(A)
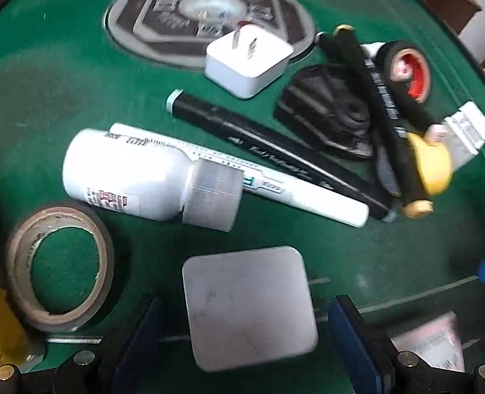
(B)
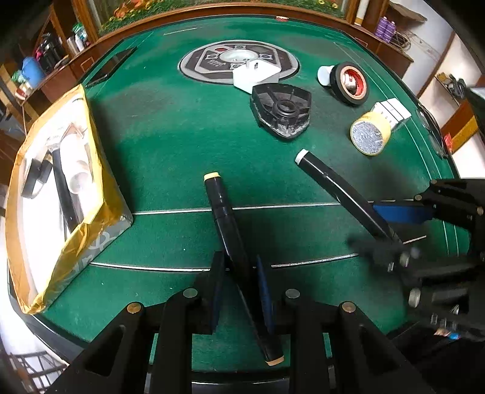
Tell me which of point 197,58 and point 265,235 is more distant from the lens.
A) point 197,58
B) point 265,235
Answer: A
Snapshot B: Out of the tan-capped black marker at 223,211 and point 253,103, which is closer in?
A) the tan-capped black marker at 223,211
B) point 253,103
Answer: A
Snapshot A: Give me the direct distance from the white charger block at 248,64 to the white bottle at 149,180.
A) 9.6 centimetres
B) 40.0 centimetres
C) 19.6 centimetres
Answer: A
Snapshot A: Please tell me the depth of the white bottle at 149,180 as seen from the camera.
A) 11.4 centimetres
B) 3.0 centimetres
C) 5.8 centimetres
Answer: A
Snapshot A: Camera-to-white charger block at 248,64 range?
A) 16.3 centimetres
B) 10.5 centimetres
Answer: A
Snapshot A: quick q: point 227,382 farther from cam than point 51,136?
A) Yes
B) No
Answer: B
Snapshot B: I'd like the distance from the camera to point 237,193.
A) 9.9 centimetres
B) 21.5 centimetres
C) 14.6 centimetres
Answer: C
